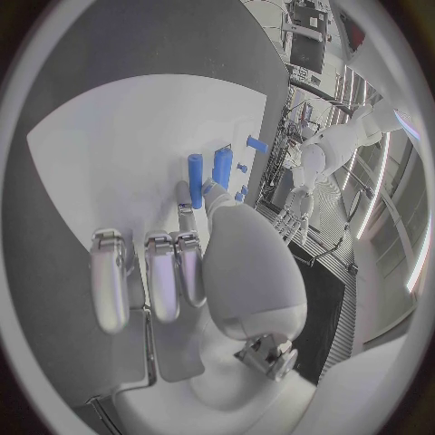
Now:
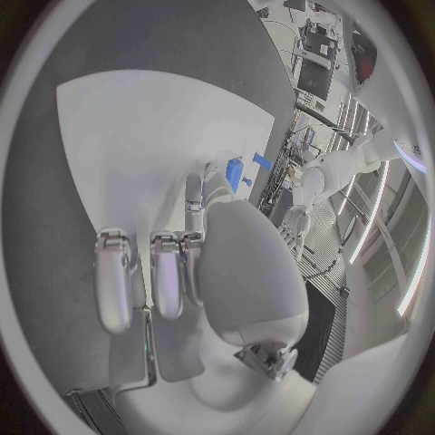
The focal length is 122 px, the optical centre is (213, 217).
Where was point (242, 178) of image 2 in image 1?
[236, 166]
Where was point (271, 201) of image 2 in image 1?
[272, 184]
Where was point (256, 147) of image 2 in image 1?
[248, 130]
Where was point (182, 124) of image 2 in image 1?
[157, 125]
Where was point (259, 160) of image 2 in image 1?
[254, 144]
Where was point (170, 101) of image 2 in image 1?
[139, 105]
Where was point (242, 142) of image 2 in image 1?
[231, 129]
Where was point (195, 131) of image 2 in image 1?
[173, 129]
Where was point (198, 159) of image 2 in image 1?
[181, 157]
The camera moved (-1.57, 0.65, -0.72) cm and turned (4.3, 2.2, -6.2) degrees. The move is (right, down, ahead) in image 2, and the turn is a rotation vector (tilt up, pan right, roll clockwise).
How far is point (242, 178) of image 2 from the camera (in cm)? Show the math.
Same point in image 1: (236, 166)
Lens distortion: too large to triangulate
Estimated depth ≈ 25.3 cm
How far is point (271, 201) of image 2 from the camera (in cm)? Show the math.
Same point in image 1: (272, 184)
Lens distortion: too large to triangulate
Estimated depth ≈ 85.8 cm
